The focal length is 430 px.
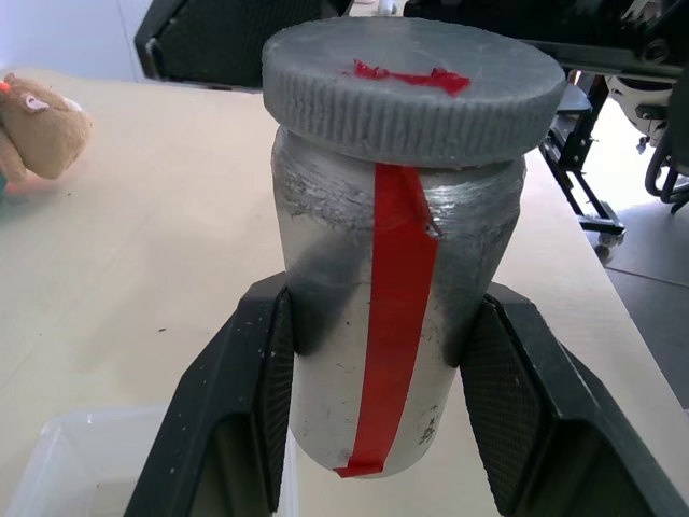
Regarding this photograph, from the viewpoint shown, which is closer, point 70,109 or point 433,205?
point 433,205

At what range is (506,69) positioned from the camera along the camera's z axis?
0.067 m

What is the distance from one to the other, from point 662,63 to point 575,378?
73mm

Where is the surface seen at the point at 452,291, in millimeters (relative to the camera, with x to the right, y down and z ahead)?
(18, 6, 71)

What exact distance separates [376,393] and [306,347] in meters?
0.017

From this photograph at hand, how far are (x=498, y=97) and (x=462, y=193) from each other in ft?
0.046

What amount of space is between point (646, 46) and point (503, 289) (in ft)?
0.199

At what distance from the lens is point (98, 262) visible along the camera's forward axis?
33.7cm

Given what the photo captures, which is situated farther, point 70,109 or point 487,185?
point 70,109

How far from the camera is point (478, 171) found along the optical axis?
63mm

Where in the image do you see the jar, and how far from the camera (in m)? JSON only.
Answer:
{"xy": [393, 323], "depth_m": 0.073}

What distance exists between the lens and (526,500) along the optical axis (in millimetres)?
67

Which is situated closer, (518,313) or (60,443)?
(518,313)

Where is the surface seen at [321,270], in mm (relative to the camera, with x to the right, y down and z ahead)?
(-4, 2, 72)

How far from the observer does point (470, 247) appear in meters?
0.067

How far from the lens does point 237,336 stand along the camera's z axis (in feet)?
0.230

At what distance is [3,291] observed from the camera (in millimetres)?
307

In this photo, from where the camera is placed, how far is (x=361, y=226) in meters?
0.065
